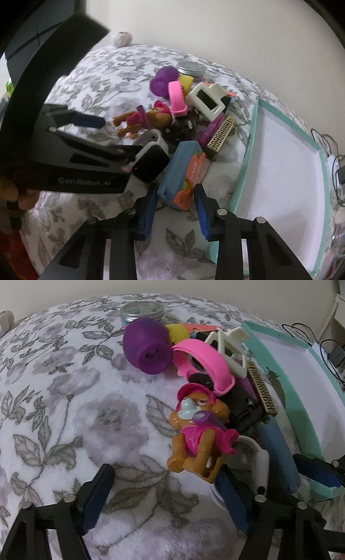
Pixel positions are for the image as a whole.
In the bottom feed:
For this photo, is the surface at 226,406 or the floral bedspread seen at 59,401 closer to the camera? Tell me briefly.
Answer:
The surface at 226,406.
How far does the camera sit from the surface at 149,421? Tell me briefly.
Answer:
Roughly 14.0 centimetres.
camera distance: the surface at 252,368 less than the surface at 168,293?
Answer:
yes
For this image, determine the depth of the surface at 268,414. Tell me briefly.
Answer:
Somewhere near 14.0 centimetres.
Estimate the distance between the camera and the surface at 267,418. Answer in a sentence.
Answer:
The depth is 11.9 centimetres.
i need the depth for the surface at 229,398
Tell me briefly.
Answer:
About 13.0 centimetres from the camera.
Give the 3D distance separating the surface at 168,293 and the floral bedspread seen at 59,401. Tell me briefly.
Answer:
About 40.5 centimetres apart.
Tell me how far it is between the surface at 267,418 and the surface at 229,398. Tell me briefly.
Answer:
About 3.8 centimetres.
